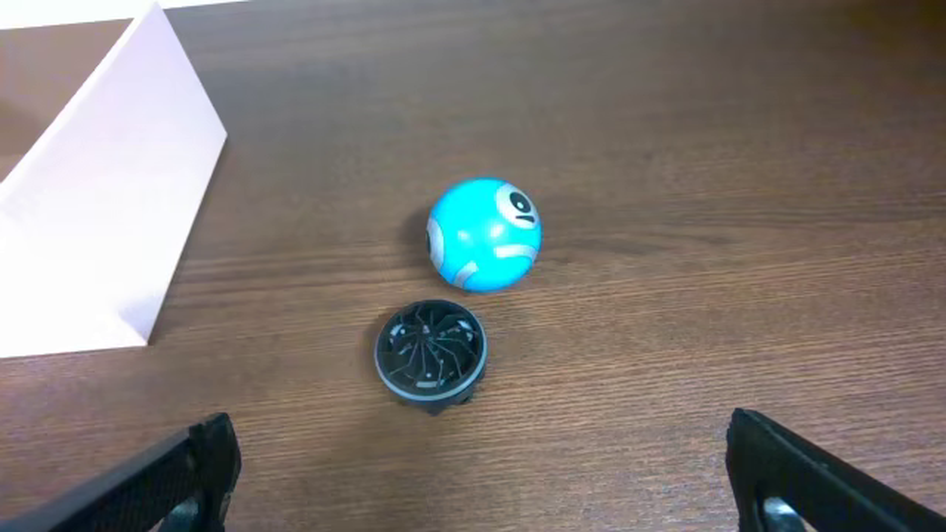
How far does the TCP still need to travel forward to reach the level of the blue ball? Measure in centimetres. Round it.
Answer: 15
